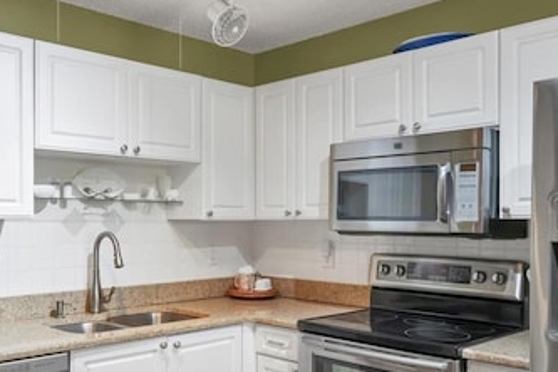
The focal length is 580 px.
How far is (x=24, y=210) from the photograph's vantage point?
246 cm

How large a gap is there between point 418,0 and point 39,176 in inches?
82.8

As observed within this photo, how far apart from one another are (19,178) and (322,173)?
1.53 meters

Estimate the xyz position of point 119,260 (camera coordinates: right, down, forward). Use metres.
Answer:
(-0.83, 0.39, 2.94)

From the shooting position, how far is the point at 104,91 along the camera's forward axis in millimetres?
2805

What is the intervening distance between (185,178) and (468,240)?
1564 millimetres

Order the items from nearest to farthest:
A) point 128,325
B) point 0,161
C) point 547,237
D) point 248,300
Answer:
point 547,237, point 0,161, point 128,325, point 248,300

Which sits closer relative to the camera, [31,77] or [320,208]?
[31,77]

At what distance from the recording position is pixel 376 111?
9.67ft

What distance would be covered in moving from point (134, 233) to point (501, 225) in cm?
191

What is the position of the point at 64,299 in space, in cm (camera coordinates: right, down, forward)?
(-111, 58, 288)

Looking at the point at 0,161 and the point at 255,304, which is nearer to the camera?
the point at 0,161

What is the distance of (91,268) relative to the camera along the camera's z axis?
3003 millimetres

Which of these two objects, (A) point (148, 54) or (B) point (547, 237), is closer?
(B) point (547, 237)

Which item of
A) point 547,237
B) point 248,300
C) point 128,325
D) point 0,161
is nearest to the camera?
point 547,237

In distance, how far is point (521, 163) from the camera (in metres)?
2.46

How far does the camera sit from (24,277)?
2749 mm

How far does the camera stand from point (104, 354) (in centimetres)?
237

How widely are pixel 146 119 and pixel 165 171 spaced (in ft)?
1.63

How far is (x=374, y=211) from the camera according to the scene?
283cm

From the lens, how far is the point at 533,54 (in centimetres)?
247

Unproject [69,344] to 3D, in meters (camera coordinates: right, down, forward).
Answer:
(-0.84, 0.63, 2.23)

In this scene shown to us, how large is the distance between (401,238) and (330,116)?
0.76 metres
